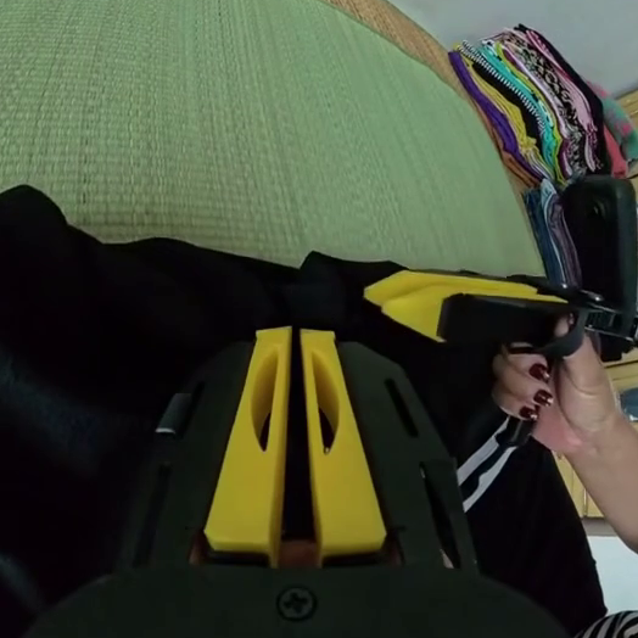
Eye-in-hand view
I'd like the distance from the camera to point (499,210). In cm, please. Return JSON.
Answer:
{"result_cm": 68.6}
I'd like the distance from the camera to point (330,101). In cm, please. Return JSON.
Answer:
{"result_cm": 38.8}
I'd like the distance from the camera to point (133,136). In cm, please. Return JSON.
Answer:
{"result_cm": 21.8}
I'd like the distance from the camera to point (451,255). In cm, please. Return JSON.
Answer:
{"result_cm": 47.3}
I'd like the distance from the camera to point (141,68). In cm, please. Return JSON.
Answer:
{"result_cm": 23.3}
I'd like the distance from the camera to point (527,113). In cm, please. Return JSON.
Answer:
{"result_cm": 75.7}
